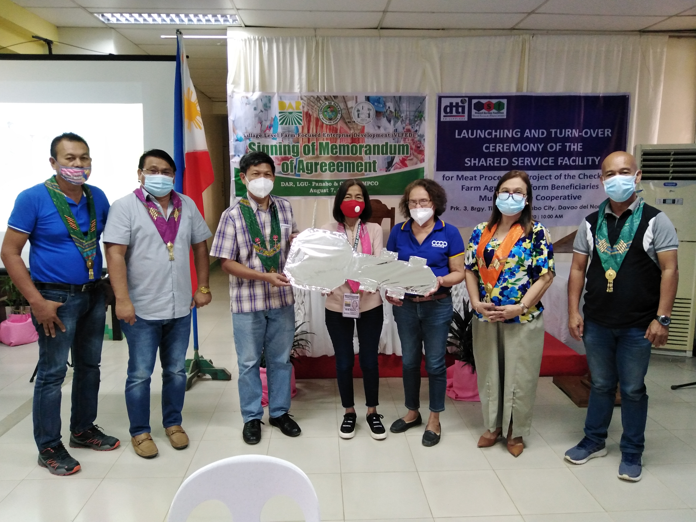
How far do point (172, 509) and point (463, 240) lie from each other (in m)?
2.99

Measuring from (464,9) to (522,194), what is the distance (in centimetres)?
183

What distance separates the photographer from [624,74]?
12.5ft

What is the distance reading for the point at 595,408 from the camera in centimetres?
249

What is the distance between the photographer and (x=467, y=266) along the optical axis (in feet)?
8.25

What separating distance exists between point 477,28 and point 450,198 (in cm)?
135

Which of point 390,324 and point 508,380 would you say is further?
point 390,324

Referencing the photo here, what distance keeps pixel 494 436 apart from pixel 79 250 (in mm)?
2366

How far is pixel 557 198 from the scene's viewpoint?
151 inches

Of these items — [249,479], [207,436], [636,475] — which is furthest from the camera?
[207,436]

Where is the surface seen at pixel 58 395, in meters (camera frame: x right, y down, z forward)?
(-1.46, 0.67, 2.41)

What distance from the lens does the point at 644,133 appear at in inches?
154

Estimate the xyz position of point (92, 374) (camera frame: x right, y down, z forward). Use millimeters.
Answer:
(-1367, 604, 2564)

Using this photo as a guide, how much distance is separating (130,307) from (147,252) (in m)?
0.28

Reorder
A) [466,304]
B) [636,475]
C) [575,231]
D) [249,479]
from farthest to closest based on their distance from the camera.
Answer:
[575,231] > [466,304] > [636,475] > [249,479]

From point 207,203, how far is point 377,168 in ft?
16.0

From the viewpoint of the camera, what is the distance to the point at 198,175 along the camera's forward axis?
347 centimetres

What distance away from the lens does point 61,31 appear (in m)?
4.26

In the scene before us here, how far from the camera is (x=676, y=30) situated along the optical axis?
388cm

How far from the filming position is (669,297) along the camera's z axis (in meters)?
2.16

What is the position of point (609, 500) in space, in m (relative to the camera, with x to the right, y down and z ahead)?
(1.18, 1.08, 2.16)

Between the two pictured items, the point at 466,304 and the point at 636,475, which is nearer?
the point at 636,475

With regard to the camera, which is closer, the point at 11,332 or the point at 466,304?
the point at 466,304
